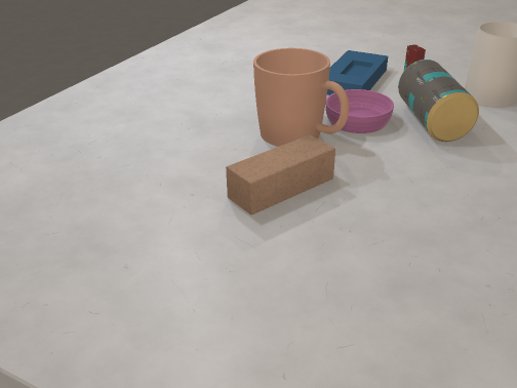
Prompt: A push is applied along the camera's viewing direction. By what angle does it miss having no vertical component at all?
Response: About 33 degrees.

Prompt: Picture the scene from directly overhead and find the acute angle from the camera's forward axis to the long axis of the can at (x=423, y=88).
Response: About 6 degrees.

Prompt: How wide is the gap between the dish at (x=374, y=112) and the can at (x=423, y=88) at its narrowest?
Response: About 2.0 cm.

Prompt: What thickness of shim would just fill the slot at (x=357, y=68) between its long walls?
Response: About 3.4 cm.

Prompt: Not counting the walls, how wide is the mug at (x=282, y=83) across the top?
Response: About 8.6 cm.

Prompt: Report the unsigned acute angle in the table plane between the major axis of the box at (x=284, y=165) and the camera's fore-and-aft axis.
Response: About 53 degrees.

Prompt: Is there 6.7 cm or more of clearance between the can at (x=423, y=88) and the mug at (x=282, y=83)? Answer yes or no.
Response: Yes.

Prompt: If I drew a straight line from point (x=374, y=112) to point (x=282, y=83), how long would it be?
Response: About 18.7 cm.

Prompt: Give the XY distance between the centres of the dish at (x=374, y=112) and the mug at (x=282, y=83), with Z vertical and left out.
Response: About 10.1 cm.

